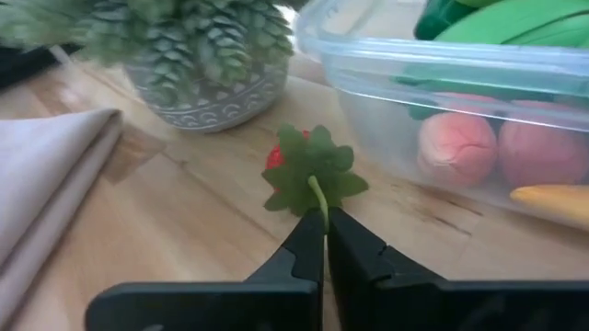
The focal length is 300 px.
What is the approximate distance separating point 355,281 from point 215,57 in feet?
0.31

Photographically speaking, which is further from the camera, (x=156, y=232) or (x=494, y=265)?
(x=156, y=232)

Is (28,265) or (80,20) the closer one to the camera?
(80,20)

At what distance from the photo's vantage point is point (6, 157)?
0.17 meters

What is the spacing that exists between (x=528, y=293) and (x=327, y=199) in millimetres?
91

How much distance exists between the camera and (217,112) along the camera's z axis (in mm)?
156

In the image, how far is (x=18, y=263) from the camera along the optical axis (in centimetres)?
12.8

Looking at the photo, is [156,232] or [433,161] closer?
[433,161]

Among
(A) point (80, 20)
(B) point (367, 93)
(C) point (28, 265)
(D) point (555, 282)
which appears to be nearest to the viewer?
(D) point (555, 282)

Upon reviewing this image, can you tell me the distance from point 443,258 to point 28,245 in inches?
6.90

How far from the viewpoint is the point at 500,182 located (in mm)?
102

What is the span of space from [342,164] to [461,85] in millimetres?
62

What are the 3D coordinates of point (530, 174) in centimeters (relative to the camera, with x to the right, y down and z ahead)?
(7.5, 0.2, 9.5)

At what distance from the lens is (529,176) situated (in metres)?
0.10

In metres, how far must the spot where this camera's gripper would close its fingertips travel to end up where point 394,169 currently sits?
0.04

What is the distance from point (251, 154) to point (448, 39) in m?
0.11

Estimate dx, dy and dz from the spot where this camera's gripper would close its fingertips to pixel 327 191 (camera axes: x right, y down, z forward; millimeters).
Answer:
(2, -8, 15)

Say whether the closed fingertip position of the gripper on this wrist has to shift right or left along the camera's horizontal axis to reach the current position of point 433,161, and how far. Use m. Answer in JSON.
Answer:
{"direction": "right", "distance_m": 0.040}

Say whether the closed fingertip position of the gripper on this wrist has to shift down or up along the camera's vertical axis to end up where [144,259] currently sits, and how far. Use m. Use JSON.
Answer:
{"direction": "down", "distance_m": 0.022}

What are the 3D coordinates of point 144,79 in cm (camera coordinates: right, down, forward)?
(-6.1, -3.6, 12.0)

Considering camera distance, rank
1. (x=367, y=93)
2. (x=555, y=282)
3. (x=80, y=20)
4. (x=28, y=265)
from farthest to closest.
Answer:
(x=28, y=265), (x=80, y=20), (x=367, y=93), (x=555, y=282)

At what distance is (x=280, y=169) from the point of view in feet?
0.40

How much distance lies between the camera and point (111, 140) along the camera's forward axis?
0.19m

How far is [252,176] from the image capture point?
15.2cm

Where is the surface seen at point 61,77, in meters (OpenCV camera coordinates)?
(-0.250, -0.096, 0.316)

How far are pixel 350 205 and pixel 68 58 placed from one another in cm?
39.7

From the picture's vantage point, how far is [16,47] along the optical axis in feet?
1.05
